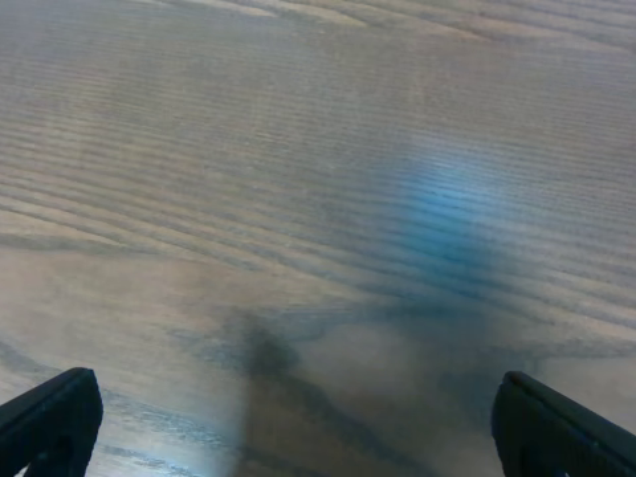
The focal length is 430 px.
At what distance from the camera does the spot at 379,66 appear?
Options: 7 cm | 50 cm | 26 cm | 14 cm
26 cm

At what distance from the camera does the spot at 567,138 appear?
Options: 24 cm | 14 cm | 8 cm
24 cm

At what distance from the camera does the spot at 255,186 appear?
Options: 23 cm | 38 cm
23 cm

